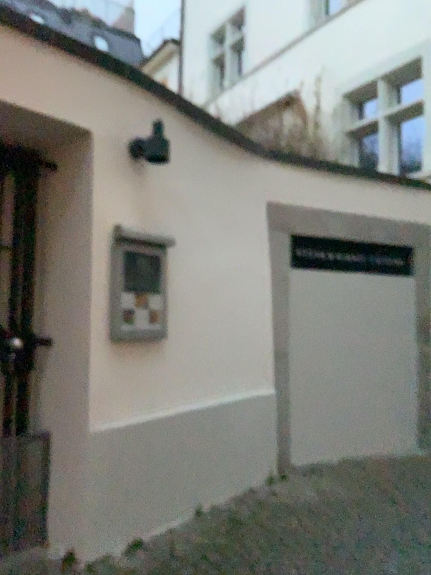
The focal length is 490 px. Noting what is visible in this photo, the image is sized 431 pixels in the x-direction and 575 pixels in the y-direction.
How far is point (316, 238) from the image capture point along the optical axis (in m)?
4.13

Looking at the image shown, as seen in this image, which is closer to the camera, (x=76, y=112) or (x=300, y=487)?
(x=76, y=112)

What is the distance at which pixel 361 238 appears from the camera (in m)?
4.33

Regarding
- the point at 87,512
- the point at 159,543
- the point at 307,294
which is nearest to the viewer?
the point at 87,512

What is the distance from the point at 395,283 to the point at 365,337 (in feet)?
2.01

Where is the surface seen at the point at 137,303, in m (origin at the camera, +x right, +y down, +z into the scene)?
(-0.41, 0.11, 2.54)

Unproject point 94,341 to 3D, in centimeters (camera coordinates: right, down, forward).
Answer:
(-59, 29, 238)

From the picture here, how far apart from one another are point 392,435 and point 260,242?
2.16 meters

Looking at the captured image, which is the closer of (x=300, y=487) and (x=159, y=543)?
(x=159, y=543)

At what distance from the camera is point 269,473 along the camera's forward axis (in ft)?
11.6

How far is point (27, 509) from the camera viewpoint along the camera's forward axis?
246 cm

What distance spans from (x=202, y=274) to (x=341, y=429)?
6.49ft

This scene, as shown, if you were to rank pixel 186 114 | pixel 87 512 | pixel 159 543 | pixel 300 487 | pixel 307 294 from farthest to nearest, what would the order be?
pixel 307 294 → pixel 300 487 → pixel 186 114 → pixel 159 543 → pixel 87 512

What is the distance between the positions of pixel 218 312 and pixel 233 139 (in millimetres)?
1309

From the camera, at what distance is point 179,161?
9.88 ft

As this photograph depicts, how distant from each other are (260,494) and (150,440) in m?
1.11

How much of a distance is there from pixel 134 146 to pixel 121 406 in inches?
53.5

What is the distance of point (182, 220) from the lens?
117 inches

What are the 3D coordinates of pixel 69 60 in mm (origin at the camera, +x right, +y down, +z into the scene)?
(-706, -1073, 2365)

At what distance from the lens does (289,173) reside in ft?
13.0

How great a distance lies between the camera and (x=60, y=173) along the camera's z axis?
2.66m

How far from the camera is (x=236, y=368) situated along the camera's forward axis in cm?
333

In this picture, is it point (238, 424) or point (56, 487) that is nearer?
point (56, 487)
